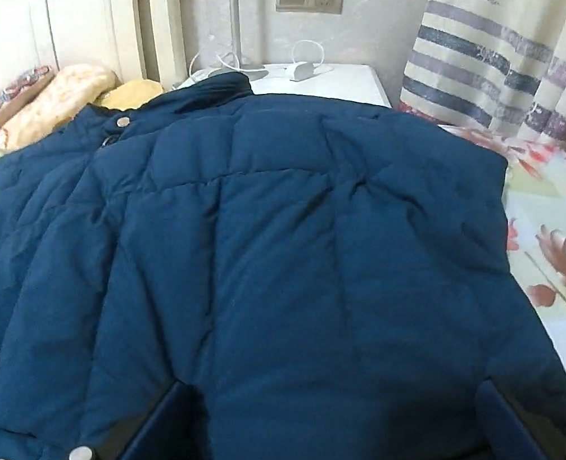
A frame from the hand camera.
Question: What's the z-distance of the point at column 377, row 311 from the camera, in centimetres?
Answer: 11.5

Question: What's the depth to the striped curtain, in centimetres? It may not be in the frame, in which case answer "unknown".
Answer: 37.7

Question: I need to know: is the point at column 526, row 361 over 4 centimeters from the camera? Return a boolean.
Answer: true

